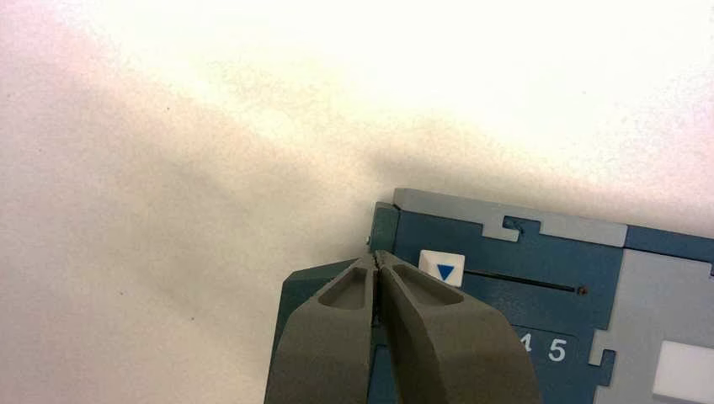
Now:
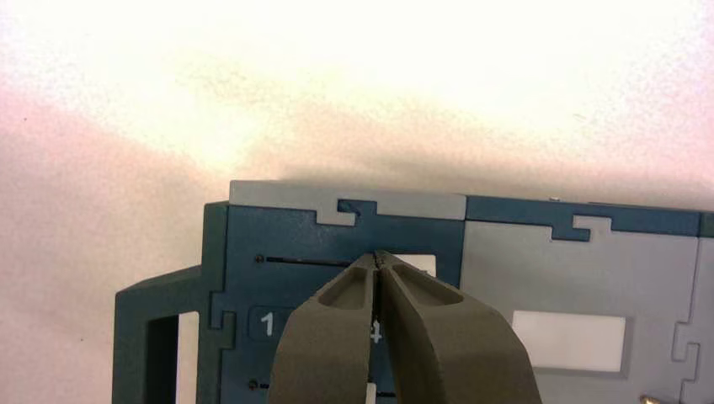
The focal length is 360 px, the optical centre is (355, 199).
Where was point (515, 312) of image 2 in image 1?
[664, 342]
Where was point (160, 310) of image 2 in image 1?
hidden
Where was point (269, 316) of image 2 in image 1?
hidden
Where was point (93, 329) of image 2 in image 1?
[204, 310]
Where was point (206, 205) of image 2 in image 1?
[379, 208]
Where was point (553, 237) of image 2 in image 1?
[711, 274]
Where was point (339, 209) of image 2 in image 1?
[504, 225]
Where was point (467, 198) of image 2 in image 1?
[628, 227]
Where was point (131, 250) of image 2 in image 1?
[249, 239]
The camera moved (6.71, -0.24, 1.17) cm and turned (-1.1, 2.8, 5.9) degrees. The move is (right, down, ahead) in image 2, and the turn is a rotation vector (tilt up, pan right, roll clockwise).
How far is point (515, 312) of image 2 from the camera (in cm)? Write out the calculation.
In image 1: (664, 342)
Lens distortion: small
Corrected for the turn = (664, 342) rotated by (1.1, -2.8, -5.9) degrees = (645, 299)
Disparity in x = 645 - 515 = 130 px
Pixels from centre = 645 - 355 = 290 px
Depth = (focal length * move right - pixels from centre * move ahead) / disparity = (360 * 6.71 - 290 * 1.17) / 130 = (2415.6 - 339.3) / 130 = 2076.3 / 130 = 16.0 cm
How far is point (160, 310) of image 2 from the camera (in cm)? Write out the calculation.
In image 1: hidden, so can't triangulate
Estimated depth ≈ 15.6 cm
